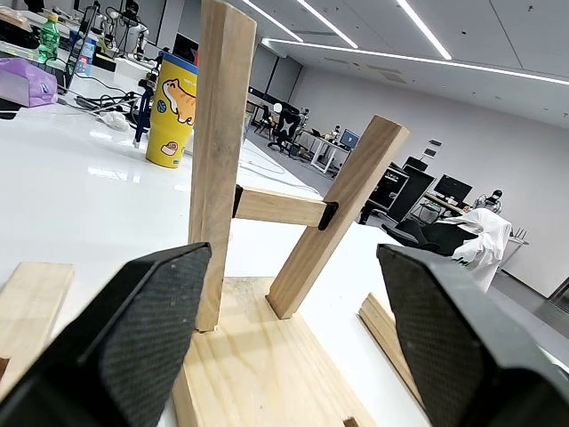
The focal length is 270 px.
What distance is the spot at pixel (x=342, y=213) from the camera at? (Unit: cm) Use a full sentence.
The depth of the spot at pixel (x=342, y=213) is 25.8 cm.

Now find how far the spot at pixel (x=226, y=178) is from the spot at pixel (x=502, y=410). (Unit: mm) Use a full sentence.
As the crow flies, the spot at pixel (x=502, y=410) to the spot at pixel (x=226, y=178) is 158 mm.

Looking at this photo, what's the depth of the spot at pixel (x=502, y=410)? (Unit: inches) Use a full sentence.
The estimated depth of the spot at pixel (x=502, y=410) from the camera is 1.9 in.

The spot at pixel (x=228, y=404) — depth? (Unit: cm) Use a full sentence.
The spot at pixel (x=228, y=404) has a depth from the camera of 17.8 cm.

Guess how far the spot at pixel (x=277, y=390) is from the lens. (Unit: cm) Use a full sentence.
The z-distance from the camera to the spot at pixel (x=277, y=390) is 20.2 cm.

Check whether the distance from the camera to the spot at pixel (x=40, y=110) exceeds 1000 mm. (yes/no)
no

